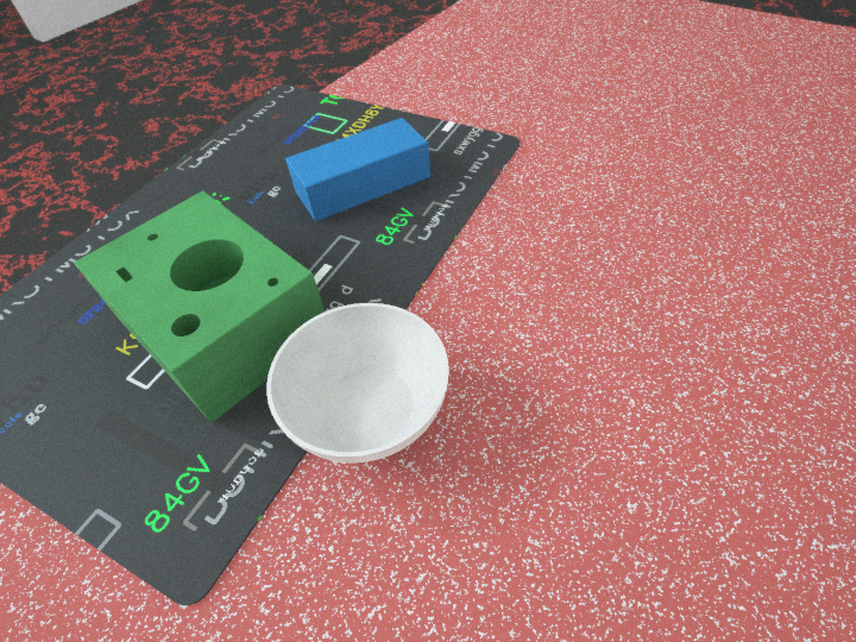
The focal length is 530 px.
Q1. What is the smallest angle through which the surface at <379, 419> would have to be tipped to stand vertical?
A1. 90°

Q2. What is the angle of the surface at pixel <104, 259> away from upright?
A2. 90°

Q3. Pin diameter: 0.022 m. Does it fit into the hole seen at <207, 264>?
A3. yes

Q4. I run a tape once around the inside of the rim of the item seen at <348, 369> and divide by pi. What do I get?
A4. 0.085 m

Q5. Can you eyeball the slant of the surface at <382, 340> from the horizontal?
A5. 55°

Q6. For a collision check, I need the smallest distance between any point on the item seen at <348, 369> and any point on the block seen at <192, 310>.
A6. 0.017 m

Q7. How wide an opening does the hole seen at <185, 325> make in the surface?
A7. 0.015 m

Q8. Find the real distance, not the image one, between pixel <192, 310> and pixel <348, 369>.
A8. 0.088 m

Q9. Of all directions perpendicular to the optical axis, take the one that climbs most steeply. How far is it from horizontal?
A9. 39°

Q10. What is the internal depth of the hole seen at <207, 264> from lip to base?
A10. 0.031 m

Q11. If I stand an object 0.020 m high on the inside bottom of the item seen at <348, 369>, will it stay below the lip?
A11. yes

